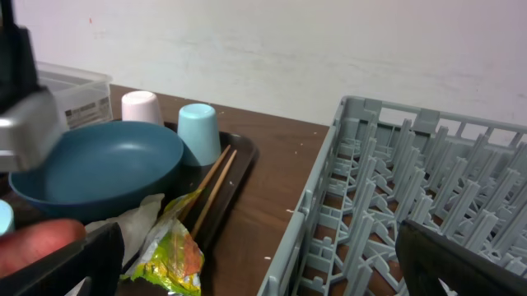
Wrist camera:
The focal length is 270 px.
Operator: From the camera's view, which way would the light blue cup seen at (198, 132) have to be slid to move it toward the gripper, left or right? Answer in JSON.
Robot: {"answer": "right"}
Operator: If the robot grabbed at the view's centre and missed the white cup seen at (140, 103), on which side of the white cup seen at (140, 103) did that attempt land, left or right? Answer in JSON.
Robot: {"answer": "right"}
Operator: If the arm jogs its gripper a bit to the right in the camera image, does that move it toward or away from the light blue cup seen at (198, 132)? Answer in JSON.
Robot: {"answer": "away from"}
